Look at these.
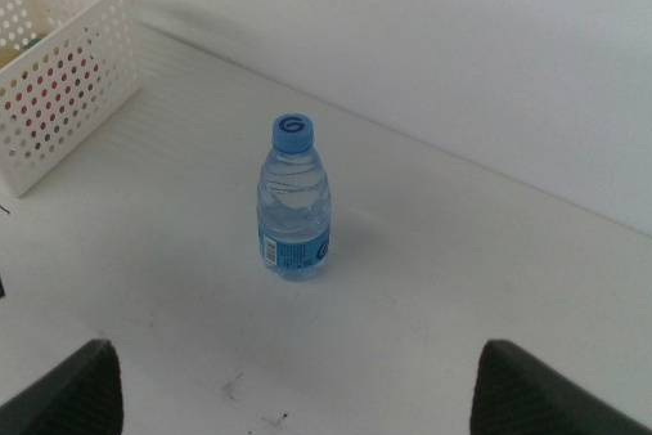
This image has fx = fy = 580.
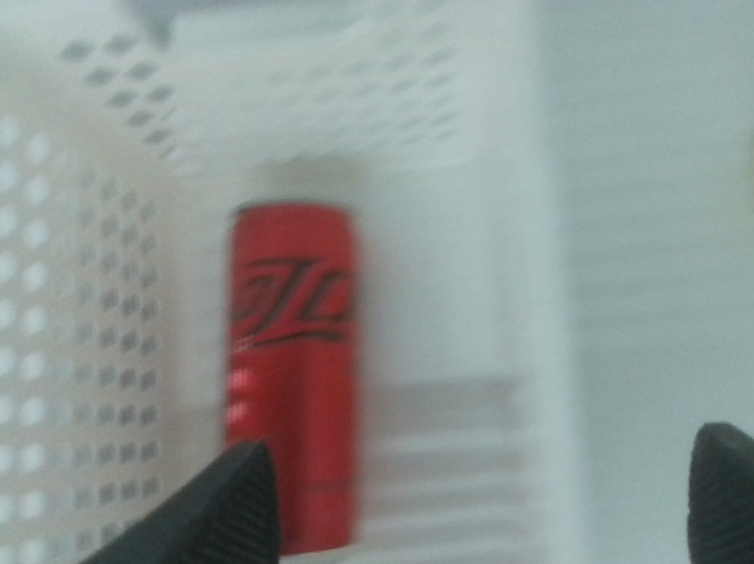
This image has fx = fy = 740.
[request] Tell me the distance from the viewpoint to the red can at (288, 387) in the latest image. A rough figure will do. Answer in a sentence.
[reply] Relative to the camera, the red can at (288, 387) in the latest image sits at a depth of 27 cm.
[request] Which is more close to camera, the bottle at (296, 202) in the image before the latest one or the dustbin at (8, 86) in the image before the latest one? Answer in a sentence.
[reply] Between the bottle at (296, 202) in the image before the latest one and the dustbin at (8, 86) in the image before the latest one, the one more in the foreground is the bottle.
